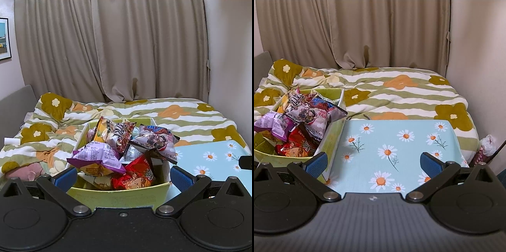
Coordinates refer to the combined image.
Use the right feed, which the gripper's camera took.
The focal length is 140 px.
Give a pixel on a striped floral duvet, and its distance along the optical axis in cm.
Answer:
[390, 91], 103.8 cm

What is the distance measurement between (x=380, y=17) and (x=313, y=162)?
4.842 feet

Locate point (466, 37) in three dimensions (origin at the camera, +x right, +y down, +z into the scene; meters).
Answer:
(0.767, -0.761, 0.914)

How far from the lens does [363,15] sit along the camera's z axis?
1.065 meters

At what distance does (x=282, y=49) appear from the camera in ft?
4.038

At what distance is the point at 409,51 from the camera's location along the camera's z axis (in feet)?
4.493

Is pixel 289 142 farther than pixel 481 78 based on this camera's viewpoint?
No

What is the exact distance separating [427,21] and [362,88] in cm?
98.9

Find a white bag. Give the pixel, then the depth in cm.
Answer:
(489,143), 77.1 cm

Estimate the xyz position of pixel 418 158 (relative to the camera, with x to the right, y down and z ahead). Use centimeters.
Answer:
(11.9, 10.1, 42.7)

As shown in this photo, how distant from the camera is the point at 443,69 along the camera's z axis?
1428mm

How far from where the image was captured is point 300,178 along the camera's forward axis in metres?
0.070

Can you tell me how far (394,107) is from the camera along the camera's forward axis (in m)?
0.930

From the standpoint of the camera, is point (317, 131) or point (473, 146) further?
point (473, 146)

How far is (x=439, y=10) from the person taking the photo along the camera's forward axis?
1.020 meters

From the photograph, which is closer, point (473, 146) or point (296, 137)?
point (296, 137)

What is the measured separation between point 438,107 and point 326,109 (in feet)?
2.607

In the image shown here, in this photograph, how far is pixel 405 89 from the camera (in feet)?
3.528

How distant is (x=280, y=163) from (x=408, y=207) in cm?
33.3
